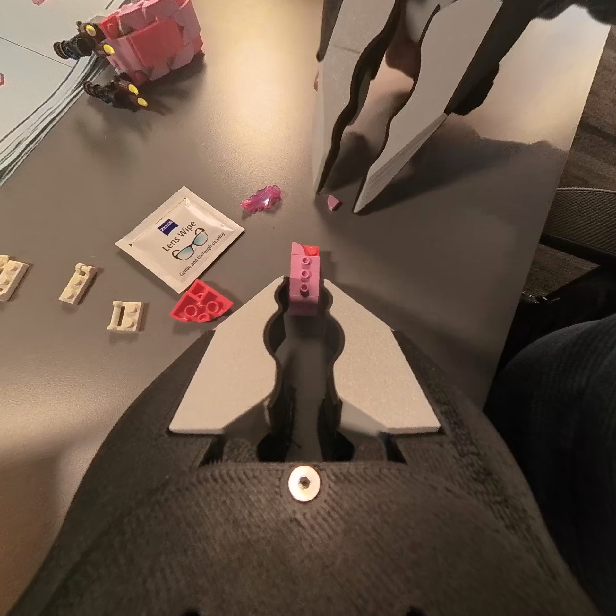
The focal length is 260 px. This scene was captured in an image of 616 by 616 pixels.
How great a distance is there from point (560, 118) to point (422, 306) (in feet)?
0.704

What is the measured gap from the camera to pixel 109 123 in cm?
17.6

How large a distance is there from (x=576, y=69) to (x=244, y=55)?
0.292m

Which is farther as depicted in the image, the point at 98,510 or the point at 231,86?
the point at 231,86

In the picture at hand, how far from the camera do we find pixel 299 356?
5.63 inches

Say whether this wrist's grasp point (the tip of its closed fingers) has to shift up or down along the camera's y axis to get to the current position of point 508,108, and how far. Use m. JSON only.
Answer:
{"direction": "up", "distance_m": 0.147}

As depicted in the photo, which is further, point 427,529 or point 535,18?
point 535,18

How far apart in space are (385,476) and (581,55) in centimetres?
40.2

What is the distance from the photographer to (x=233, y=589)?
3.8cm

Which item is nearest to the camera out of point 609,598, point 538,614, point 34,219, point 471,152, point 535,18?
point 538,614

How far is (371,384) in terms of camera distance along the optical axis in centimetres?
7.5

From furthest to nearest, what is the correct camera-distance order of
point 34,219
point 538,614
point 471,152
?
point 471,152
point 34,219
point 538,614

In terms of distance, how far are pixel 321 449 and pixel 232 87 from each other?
0.254m

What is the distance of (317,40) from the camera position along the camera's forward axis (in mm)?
217

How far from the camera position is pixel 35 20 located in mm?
185

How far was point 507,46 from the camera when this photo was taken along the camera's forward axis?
11.4 cm

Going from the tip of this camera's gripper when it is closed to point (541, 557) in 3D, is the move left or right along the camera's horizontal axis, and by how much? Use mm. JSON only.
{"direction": "right", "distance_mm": 40}

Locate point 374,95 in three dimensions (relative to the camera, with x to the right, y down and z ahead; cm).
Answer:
(5.2, -16.8, 20.4)

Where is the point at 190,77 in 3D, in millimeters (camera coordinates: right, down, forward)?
(-89, -173, 194)

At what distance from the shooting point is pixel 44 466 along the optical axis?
0.119 metres

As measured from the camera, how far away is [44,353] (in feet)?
0.435

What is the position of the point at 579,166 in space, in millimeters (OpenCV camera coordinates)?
(1164, -604, 1107)

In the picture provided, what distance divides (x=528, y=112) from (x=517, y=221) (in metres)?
0.110

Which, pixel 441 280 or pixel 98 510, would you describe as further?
pixel 441 280

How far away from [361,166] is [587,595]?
10.40 inches

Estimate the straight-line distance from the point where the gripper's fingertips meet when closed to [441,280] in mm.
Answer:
84

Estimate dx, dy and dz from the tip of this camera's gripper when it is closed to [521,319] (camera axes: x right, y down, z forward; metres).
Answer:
(0.220, 0.027, 0.115)
